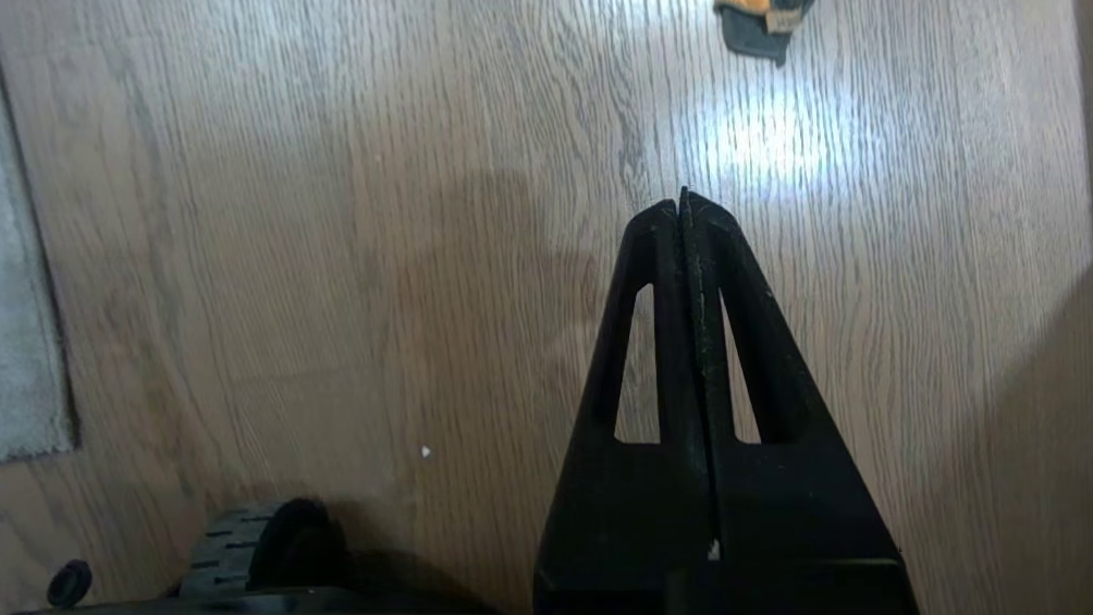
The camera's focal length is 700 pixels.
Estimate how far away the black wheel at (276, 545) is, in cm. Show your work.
True size ~ 12.2 cm
Edge pixels: (192, 554), (344, 539)
Apparent size = sqrt((344 - 192)**2 + (554 - 539)**2) = 153 px
Distance from the camera = focal length * true size / apparent size = 700 * 12.2 / 153 = 55.8 cm
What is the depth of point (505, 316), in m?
0.583
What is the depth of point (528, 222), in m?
0.575
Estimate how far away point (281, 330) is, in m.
0.592
